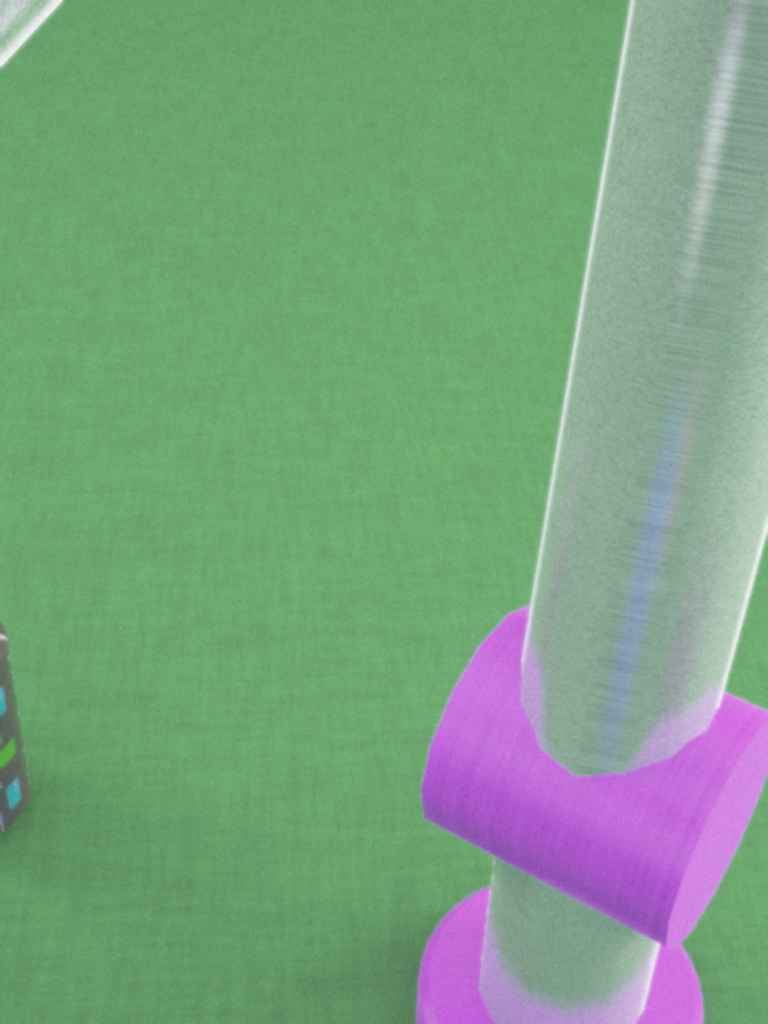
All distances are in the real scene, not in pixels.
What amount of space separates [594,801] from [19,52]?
1.232 m

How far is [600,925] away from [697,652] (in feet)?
0.457

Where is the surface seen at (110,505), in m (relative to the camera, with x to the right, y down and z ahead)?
(-0.175, -0.004, 0.981)

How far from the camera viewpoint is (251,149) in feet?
4.563

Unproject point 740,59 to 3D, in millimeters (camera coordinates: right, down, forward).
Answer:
(92, -116, 395)

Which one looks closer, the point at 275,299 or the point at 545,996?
the point at 545,996

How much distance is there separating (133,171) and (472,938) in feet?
2.822

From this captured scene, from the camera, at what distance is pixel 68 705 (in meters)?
0.843

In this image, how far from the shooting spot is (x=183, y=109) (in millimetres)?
1452

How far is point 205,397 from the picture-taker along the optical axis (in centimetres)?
108.0

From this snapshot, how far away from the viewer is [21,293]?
3.873ft

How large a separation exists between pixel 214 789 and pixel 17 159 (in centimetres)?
75.9

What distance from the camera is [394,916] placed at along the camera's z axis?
74.1 cm

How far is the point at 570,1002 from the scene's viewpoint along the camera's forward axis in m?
0.621

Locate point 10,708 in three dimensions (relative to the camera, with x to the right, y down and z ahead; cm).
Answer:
(-17.9, 9.4, 73.4)

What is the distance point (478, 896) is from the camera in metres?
0.710

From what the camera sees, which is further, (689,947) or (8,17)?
(689,947)

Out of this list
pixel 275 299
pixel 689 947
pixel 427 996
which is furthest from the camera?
pixel 275 299

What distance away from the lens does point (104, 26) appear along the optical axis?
160.6 centimetres

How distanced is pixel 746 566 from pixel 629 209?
0.431 feet

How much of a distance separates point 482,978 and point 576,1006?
2.09 inches

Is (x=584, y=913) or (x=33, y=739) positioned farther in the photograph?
(x=33, y=739)

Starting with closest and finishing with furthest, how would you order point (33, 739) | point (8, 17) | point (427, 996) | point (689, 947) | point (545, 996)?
1. point (8, 17)
2. point (545, 996)
3. point (427, 996)
4. point (689, 947)
5. point (33, 739)
